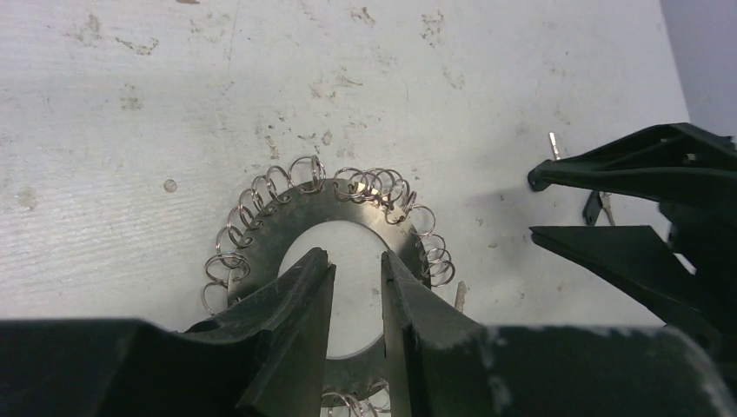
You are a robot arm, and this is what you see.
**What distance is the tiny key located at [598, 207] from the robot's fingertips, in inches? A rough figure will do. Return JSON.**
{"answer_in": 14}

